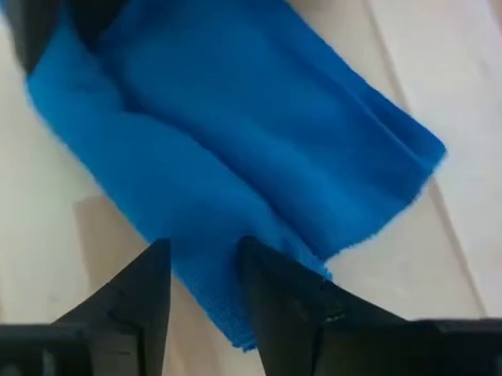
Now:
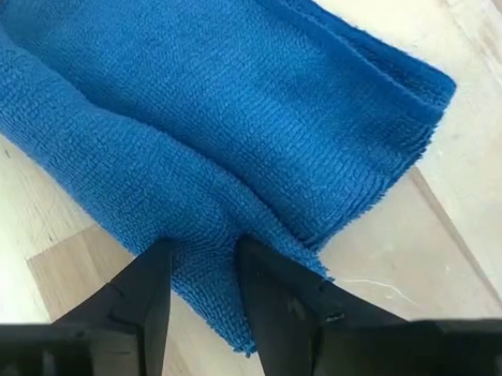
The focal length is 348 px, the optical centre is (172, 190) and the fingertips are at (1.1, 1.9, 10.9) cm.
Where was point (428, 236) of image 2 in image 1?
[435, 252]
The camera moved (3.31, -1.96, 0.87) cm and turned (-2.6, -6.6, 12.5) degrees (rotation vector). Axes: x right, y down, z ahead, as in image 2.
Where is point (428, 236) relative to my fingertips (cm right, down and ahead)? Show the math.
In image 1: (435, 252)
Lens distortion: small
Corrected for the turn = (435, 252) rotated by (2.6, 6.6, -12.5) degrees = (509, 173)
Disparity in x = 509 - 428 = 81 px
Pixels from centre = 509 - 172 = 337 px
Depth = (focal length * move right - pixels from centre * move ahead) / disparity = (348 * 3.31 - 337 * 0.87) / 81 = (1151.88 - 293.19) / 81 = 858.69 / 81 = 10.6 cm
Right of the camera = (x - centre x) * depth / focal length = (428 - 172) * 10.6 / 348 = 7.8 cm
Down from the camera = (y - centre y) * depth / focal length = (236 - 190) * 10.6 / 348 = 1.4 cm
Offset = (right, down, depth) - fingertips = (7.8, 1.4, 10.6) - (1.1, 1.9, 10.9) = (6.7, -0.5, -0.3) cm
Would closing now pinch that exact spot? no
